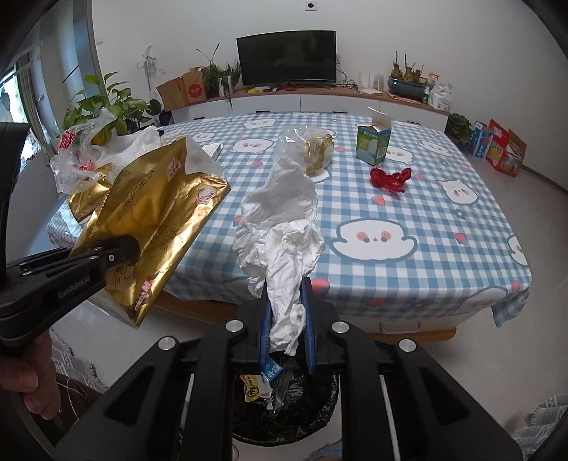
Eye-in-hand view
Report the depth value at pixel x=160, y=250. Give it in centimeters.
Around 16.4 cm.

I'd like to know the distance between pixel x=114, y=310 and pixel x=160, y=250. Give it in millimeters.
They're about 68 mm apart.

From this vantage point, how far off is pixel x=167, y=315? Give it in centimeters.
Close to 67.6 cm.

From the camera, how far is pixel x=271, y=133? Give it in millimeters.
Depth: 544 mm.

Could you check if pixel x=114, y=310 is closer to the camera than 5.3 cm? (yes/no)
No.

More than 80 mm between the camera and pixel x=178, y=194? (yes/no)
Yes.

